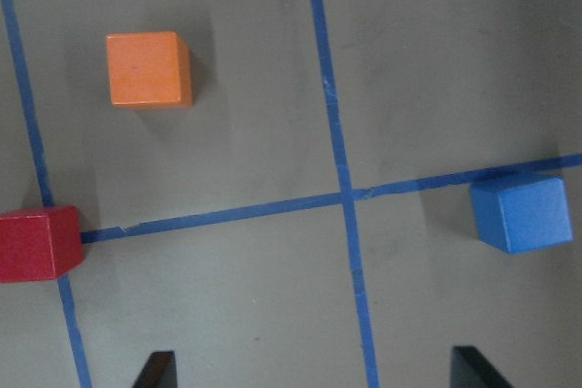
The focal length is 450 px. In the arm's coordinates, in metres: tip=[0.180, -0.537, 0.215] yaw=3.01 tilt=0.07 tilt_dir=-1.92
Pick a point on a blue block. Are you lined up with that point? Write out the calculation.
Blue block: at (520, 209)
Where the gripper would land: (288, 252)
Gap right in the picture ~ 0.168 m
Gap up in the picture ~ 0.037 m
Picture right, in the arm's axes = (cos(yaw), sin(yaw)) = (cos(3.01), sin(3.01)) = (-0.991, 0.131)
Picture up, in the arm's axes = (-sin(yaw), cos(yaw)) = (-0.131, -0.991)
Move = gap right * picture right + gap up * picture up = 0.168 * (-0.991, 0.131) + 0.037 * (-0.131, -0.991) = (-0.171, -0.015) m
Goal = tip + move = (0.180, -0.537) + (-0.171, -0.015) = (0.009, -0.552) m
Distance to move = sqrt((-0.171)**2 + (-0.015)**2) = 0.172 m
Lined up (within 0.02 m)? 0.172 >= 0.02, so no
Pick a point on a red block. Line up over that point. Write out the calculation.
Red block: at (34, 244)
Where the gripper would land: (288, 252)
Gap right in the picture ~ -0.186 m
Gap up in the picture ~ 0.019 m
Picture right, in the arm's axes = (cos(yaw), sin(yaw)) = (cos(3.01), sin(3.01)) = (-0.991, 0.131)
Picture up, in the arm's axes = (-sin(yaw), cos(yaw)) = (-0.131, -0.991)
Move = gap right * picture right + gap up * picture up = -0.186 * (-0.991, 0.131) + 0.019 * (-0.131, -0.991) = (0.182, -0.043) m
Goal = tip + move = (0.180, -0.537) + (0.182, -0.043) = (0.362, -0.580) m
Distance to move = sqrt(0.182**2 + (-0.043)**2) = 0.187 m
Lined up to begin with (within 0.02 m)? 0.187 >= 0.02, so no
